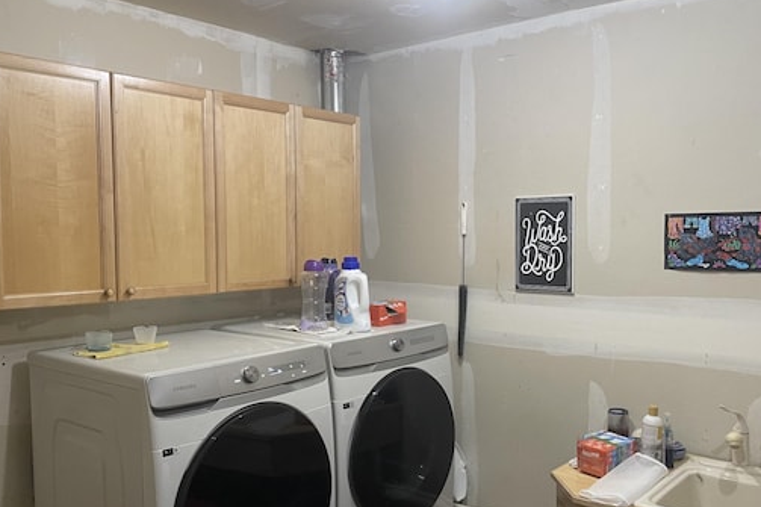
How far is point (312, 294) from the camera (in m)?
2.70
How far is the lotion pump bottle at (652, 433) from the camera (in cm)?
230.5
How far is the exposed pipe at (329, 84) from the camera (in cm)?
312.1
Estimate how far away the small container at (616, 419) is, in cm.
245.1
